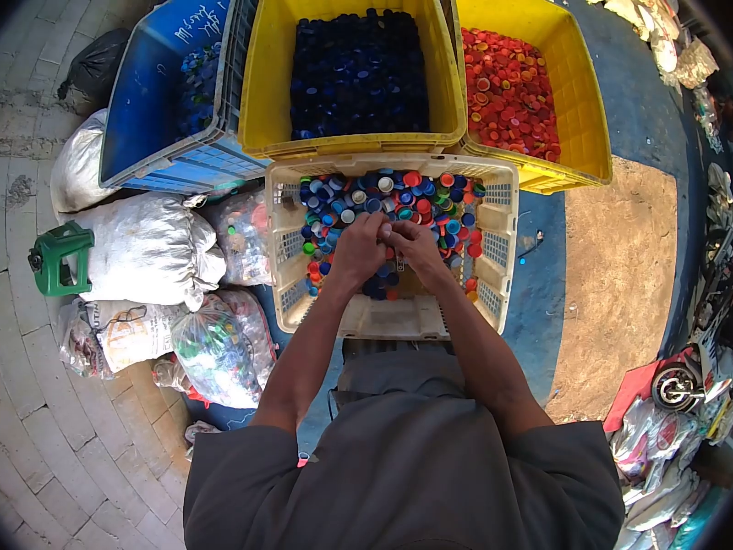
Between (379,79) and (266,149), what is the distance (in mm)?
382

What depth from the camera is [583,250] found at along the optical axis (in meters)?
1.23

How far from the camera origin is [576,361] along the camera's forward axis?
1297 millimetres

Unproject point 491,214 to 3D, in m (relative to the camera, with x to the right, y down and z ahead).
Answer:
(0.261, -0.127, 0.538)

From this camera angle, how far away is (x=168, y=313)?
1112 millimetres

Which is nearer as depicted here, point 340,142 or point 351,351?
point 340,142

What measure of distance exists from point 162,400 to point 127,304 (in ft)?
2.83

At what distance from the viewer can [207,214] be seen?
1051 mm

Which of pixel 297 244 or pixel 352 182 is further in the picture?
pixel 297 244

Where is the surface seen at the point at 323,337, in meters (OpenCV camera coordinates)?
(-0.062, 0.091, 0.396)

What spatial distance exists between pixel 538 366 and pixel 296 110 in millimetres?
1642

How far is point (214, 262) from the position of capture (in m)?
1.00

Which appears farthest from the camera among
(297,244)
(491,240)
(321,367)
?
(297,244)

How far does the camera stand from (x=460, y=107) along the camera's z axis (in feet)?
1.38

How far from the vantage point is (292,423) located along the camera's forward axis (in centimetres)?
32.8

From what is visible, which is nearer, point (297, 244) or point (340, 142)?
point (340, 142)

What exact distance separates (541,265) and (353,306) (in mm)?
1124

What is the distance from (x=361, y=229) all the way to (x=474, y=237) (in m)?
0.35

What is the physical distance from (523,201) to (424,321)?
104.7 centimetres

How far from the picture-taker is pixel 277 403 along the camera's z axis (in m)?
0.33

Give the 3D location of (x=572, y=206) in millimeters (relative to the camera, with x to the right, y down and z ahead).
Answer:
(1121, -369, 1194)

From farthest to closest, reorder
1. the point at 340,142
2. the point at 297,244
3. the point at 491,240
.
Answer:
the point at 297,244, the point at 491,240, the point at 340,142

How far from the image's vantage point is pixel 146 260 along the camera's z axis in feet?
2.22
